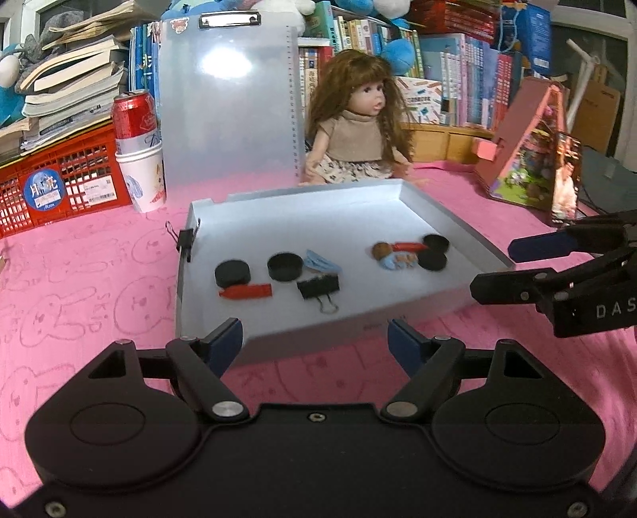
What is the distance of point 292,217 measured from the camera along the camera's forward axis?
0.37m

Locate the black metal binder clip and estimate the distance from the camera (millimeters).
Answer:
(318, 287), 255 millimeters

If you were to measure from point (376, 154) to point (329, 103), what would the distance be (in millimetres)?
116

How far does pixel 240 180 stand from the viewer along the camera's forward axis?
436mm

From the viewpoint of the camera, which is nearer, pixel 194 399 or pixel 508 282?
pixel 194 399

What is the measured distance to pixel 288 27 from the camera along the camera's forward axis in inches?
15.02

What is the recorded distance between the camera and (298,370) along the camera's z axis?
0.647 feet

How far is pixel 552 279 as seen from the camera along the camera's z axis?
0.11 metres

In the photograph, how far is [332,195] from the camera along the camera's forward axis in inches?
15.61

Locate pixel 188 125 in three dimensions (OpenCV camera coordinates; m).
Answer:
(-0.196, -0.191, 0.393)

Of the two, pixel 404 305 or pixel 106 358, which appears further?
pixel 404 305

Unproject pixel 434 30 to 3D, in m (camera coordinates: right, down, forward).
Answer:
(0.274, -0.515, 0.513)

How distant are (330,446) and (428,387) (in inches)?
1.26

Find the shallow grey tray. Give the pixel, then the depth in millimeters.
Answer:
(445, 222), 342 millimeters

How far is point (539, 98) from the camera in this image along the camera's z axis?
349mm

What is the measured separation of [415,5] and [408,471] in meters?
0.82

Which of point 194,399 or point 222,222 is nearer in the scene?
point 194,399

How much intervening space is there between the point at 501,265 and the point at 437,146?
407mm

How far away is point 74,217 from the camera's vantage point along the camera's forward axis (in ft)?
1.29
